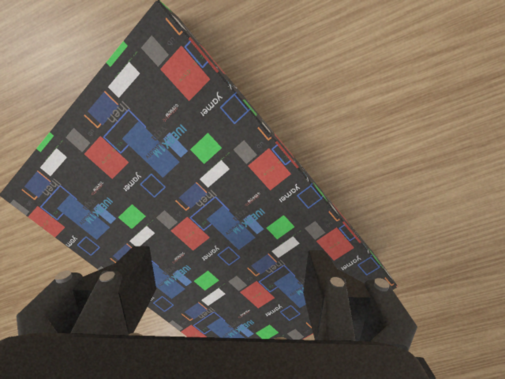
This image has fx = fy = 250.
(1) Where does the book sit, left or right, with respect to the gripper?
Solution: left
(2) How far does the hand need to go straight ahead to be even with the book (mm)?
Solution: 37 mm
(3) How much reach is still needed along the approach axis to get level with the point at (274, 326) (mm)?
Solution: 36 mm
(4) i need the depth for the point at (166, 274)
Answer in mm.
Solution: 158 mm
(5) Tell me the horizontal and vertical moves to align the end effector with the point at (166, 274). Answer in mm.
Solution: left by 45 mm, then down by 35 mm
